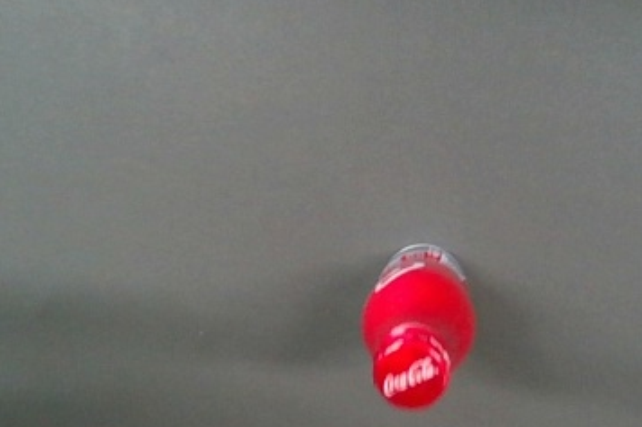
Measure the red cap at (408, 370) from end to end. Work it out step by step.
Real size: about 2.8 cm
Opposite edges: (384, 396), (438, 341)
Apparent size = sqrt((438 - 384)^2 + (396 - 341)^2) = 77 px
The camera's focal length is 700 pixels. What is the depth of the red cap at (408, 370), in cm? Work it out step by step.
Distance = focal length * real size / apparent size = 700 * 2.8 / 77 = 25.5 cm
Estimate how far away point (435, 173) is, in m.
0.414
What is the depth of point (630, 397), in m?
0.432
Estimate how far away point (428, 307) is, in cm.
28.5
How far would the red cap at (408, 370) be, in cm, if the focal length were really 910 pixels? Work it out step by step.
Distance = focal length * real size / apparent size = 910 * 2.8 / 77 = 33.1 cm
